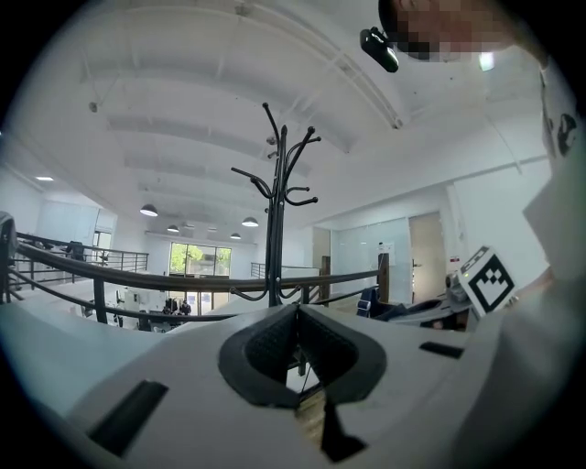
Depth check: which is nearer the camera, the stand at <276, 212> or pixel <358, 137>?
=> The stand at <276, 212>
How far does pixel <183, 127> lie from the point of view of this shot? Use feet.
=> Around 6.9 ft
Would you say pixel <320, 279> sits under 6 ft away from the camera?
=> Yep
